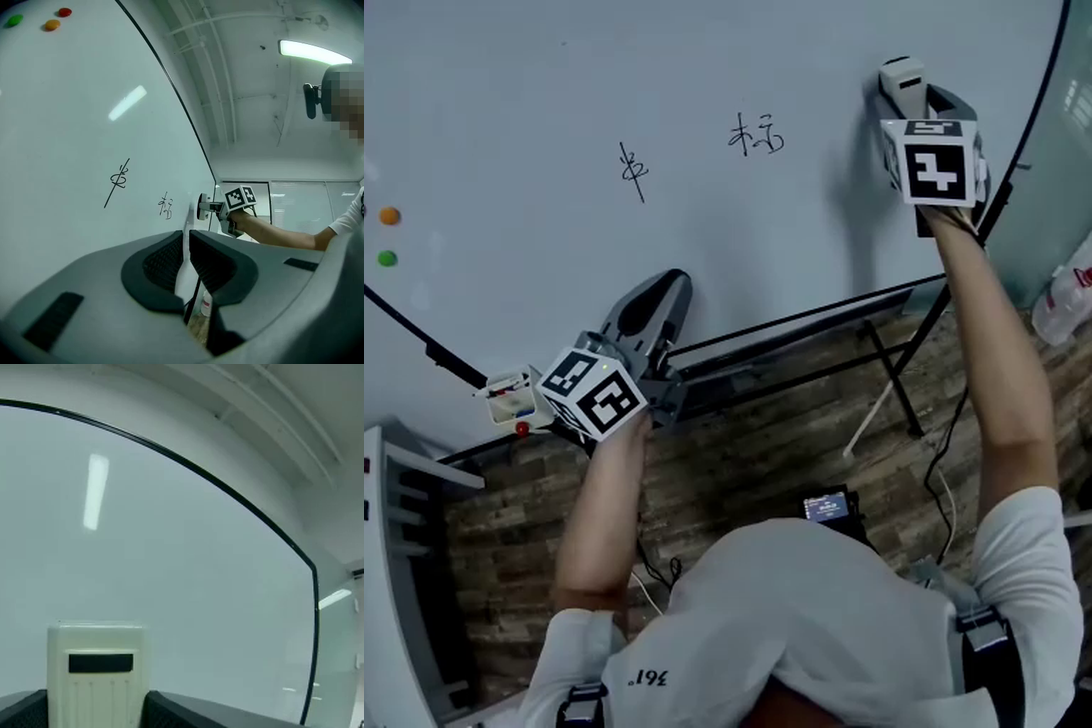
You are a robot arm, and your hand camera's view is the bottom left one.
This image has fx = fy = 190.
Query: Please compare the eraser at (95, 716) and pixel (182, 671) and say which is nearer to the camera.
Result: I'd say the eraser at (95, 716).
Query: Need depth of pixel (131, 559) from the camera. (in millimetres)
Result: Close to 178 mm.
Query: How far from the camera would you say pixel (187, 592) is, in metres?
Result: Maybe 0.196 m.
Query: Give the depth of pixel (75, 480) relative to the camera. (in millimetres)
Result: About 188 mm.
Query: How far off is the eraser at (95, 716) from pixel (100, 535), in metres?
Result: The distance is about 0.154 m.
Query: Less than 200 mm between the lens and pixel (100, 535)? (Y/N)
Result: Y
